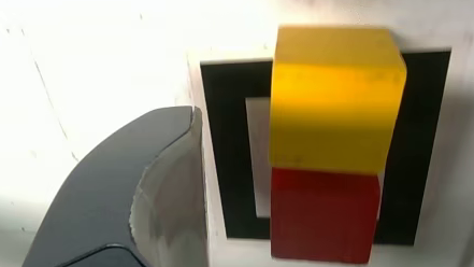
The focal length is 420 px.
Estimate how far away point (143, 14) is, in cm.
17.4
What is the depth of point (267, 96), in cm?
18.4
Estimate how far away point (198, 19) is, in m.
0.170
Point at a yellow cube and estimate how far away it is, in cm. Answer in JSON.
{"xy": [336, 76], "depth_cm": 12.3}
